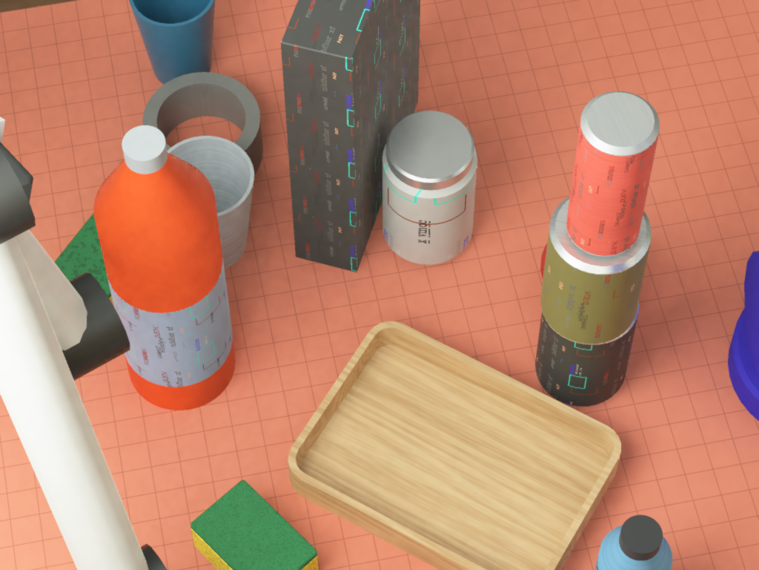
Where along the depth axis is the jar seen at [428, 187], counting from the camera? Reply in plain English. The estimated depth of the jar seen at [428, 187] from the camera is 163 cm.
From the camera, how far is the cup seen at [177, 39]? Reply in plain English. The distance from the camera to the cup seen at [177, 39] comes out to 175 cm.
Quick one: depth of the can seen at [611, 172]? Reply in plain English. Along the camera's viewing axis, the can seen at [611, 172] is 138 cm out.
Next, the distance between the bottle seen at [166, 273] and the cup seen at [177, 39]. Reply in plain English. A string stretched from the bottle seen at [166, 273] to the cup seen at [177, 39] would measure 34 cm.
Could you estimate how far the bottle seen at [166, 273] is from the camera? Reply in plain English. Relative to the camera, the bottle seen at [166, 273] sits at a depth of 148 cm.
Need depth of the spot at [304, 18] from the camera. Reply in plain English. The depth at the spot at [304, 18] is 150 cm.
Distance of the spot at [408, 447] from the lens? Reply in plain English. The spot at [408, 447] lies at roughly 164 cm from the camera.
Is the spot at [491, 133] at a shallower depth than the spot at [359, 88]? no
